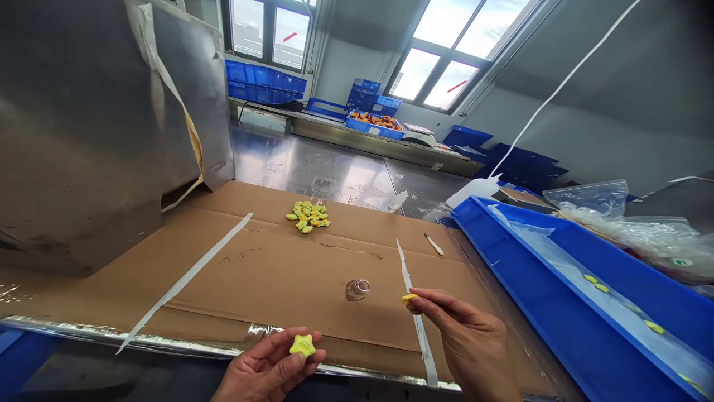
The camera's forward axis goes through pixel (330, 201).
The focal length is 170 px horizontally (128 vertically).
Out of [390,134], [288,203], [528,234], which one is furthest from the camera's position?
[390,134]

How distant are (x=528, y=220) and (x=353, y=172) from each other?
67.6 centimetres

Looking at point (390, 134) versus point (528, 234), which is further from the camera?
point (390, 134)

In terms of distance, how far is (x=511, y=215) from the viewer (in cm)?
61.6

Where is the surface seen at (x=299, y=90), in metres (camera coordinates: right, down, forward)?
(-0.228, -1.084, 1.282)

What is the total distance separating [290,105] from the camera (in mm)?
1203

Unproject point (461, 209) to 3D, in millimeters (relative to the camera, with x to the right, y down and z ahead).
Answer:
(457, 39, 605)

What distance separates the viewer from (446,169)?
1344 mm

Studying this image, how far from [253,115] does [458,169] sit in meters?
1.559

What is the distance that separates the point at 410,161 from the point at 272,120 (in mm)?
1064

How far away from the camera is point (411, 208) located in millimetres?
624

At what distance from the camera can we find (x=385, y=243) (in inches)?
16.95

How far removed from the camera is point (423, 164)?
4.441 feet

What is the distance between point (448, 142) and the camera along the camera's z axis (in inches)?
122.84

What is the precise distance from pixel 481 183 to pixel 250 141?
1.363 metres

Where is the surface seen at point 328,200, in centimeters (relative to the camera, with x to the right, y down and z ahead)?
(-0.6, -0.1, 53.5)

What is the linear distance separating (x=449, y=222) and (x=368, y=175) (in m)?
0.394

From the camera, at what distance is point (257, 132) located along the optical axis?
118.9 centimetres

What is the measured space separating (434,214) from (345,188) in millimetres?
351

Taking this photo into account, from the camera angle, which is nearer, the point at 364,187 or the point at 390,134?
the point at 364,187

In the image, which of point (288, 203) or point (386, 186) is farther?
point (386, 186)

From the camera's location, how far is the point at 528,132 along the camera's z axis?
2.553 metres

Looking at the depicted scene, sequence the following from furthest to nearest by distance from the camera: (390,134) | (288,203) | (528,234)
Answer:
(390,134), (528,234), (288,203)
